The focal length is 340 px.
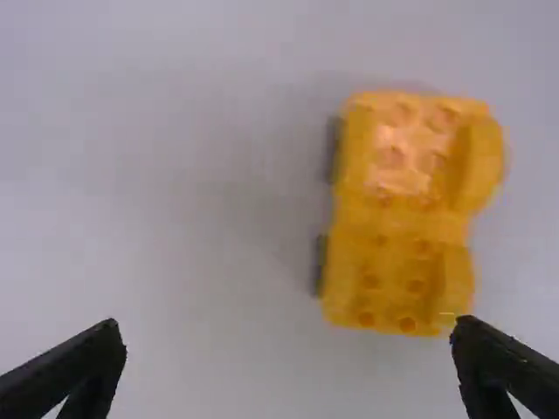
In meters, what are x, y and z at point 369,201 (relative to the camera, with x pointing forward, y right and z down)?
(0.130, 0.032, -0.004)

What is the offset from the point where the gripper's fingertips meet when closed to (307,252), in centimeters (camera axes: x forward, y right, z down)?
(6.5, 0.9, -1.6)

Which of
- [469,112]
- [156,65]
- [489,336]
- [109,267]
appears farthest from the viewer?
[109,267]

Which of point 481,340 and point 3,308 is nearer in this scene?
point 481,340

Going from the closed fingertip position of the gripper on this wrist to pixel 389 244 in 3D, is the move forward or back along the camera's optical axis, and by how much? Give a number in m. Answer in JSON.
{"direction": "forward", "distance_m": 0.038}

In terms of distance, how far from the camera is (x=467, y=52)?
137mm

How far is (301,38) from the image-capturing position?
14.2 centimetres

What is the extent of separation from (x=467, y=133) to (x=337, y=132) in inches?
2.01

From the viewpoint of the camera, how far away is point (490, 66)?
5.41 inches

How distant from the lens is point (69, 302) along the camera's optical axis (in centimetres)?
17.8

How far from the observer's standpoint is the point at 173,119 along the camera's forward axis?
15.3 centimetres

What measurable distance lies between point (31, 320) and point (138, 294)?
0.065m

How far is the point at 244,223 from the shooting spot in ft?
0.525

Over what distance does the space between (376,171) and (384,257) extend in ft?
0.114

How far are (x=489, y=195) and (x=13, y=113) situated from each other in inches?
8.30

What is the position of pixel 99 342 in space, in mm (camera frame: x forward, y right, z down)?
(83, -46, 32)

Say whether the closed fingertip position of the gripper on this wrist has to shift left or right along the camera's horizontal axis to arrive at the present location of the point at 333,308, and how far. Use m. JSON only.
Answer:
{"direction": "right", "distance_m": 0.018}

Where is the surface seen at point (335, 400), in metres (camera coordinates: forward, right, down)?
(0.174, 0.025, 0.097)

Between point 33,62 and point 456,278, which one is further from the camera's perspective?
point 33,62

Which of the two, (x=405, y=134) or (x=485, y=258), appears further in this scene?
(x=485, y=258)

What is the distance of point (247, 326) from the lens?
171 millimetres

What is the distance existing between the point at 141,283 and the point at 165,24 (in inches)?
4.79

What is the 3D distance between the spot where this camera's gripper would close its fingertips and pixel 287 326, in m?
0.077

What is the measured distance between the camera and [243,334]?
0.564 feet

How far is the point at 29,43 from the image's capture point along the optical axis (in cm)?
15.3

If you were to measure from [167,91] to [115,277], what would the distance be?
0.095 meters

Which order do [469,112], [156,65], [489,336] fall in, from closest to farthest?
[489,336]
[469,112]
[156,65]
